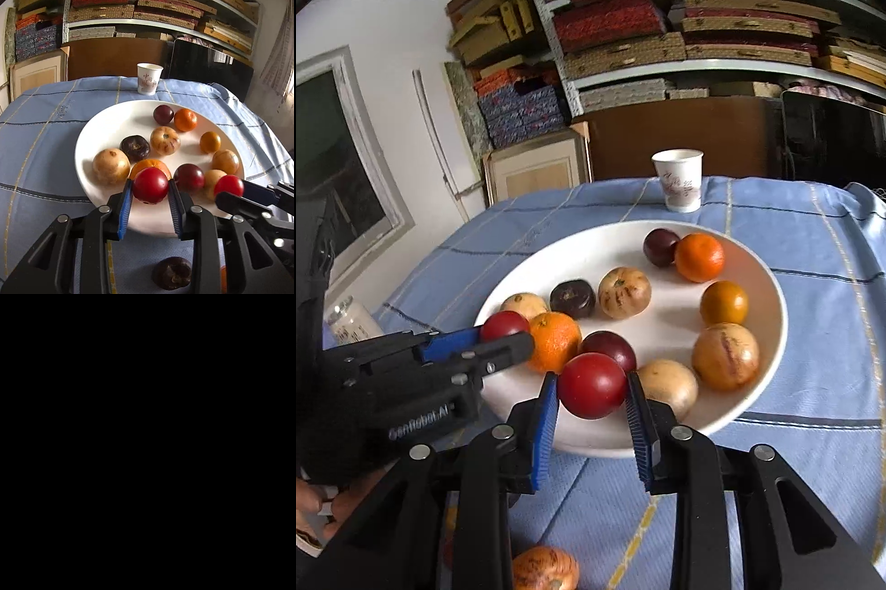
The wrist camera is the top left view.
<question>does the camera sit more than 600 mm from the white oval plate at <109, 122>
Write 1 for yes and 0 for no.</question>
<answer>0</answer>
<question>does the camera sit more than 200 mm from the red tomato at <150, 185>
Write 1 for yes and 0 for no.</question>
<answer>0</answer>
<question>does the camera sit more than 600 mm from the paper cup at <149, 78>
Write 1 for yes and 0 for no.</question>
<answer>0</answer>
